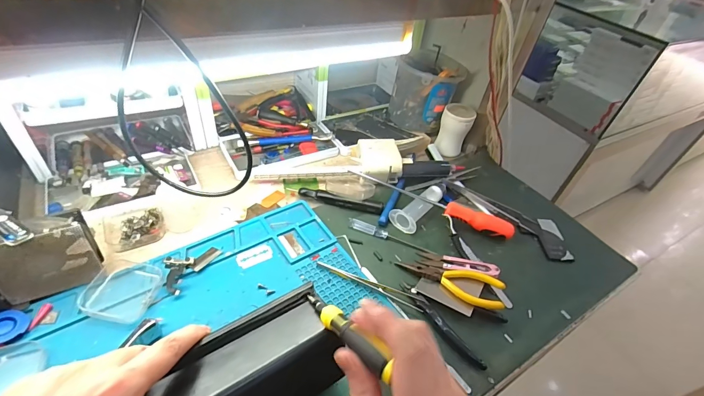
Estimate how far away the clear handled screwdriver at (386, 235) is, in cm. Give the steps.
Edge pixels: (349, 221), (436, 254)
True size across the view ≈ 12.7 cm
Size in pixels = √((436 − 349)² + (254 − 221)²) = 93 px
Focal length ≈ 350 px
Distance from the camera = focal length × true size / size in pixels = 350 × 12.7 / 93 = 47.8 cm
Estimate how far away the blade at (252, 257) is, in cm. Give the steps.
Edge pixels: (237, 263), (272, 249)
True size across the view ≈ 4.6 cm
Size in pixels = √((272 − 237)² + (263 − 249)²) = 38 px
Distance from the camera = focal length × true size / size in pixels = 350 × 4.6 / 38 = 42.4 cm
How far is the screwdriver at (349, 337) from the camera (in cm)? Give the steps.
Edge pixels: (309, 294), (392, 375)
True size across the view ≈ 8.9 cm
Size in pixels = √((392 − 309)² + (375 − 294)²) = 116 px
Distance from the camera = focal length × true size / size in pixels = 350 × 8.9 / 116 = 26.9 cm
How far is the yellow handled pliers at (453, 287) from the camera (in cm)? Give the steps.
Edge pixels: (402, 267), (499, 300)
True size across the view ≈ 12.5 cm
Size in pixels = √((499 − 402)² + (300 − 267)²) = 102 px
Distance from the camera = focal length × true size / size in pixels = 350 × 12.5 / 102 = 42.9 cm
